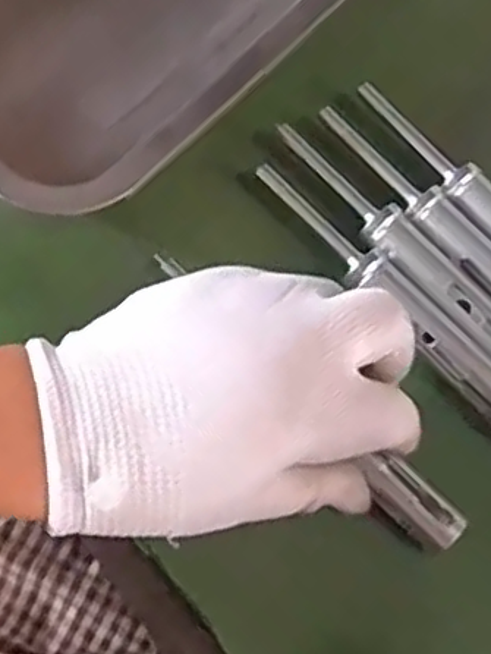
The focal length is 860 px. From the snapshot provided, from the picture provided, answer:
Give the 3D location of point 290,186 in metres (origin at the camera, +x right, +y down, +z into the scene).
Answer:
(0.018, -0.058, 0.357)

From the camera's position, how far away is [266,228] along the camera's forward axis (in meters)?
0.35

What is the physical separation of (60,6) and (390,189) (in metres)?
0.17

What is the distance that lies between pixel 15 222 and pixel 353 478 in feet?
0.55

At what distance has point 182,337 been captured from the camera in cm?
26.4

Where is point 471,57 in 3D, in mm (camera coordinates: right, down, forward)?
(101, -123, 404)

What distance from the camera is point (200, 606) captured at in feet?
0.99

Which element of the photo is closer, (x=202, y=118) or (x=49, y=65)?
(x=202, y=118)

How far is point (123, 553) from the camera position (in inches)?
12.20

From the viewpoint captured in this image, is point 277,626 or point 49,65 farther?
point 49,65

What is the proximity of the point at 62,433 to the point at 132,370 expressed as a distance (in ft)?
0.10

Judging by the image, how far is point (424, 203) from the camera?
35.4cm

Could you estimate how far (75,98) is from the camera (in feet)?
1.21

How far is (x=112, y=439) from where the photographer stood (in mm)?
249

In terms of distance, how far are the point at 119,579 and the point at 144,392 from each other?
0.09 meters

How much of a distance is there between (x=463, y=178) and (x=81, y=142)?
158 millimetres

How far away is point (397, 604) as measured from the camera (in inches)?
12.32

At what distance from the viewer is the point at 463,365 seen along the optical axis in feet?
1.10

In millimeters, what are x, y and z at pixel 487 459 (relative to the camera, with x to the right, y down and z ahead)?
(89, 49, 337)

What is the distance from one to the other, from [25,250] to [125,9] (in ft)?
0.43
